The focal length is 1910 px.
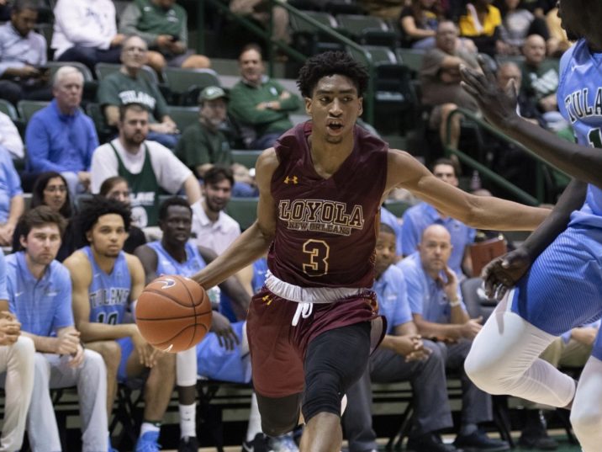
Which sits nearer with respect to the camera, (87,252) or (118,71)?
(87,252)

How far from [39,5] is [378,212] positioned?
1091 cm

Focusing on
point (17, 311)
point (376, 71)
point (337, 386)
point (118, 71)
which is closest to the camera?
point (337, 386)

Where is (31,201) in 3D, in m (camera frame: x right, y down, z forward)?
(-1.95, -0.18, 13.82)

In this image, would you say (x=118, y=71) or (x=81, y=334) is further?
(x=118, y=71)

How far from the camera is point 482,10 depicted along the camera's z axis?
887 inches

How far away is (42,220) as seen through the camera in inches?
466

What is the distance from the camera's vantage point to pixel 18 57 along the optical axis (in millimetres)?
16666

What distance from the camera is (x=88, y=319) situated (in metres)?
12.3

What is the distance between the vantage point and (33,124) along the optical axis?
14.8 m

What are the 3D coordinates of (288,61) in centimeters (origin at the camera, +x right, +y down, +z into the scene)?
(-14, -183, 2127)

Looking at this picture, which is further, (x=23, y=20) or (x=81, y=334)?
(x=23, y=20)

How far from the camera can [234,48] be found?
2123 centimetres

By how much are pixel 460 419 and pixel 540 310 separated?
743 cm

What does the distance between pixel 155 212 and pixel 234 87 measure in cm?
325

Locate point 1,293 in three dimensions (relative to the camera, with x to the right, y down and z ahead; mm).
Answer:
(-1796, 403, 11436)

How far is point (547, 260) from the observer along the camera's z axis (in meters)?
7.01

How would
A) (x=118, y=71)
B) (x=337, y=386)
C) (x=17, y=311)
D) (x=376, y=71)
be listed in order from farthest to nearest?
(x=376, y=71) > (x=118, y=71) > (x=17, y=311) > (x=337, y=386)

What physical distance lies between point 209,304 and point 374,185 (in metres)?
1.07

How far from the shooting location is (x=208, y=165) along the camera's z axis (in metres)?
15.6

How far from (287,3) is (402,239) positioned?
5957 millimetres

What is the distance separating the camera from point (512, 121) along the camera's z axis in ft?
20.9

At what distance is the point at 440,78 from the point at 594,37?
12676mm
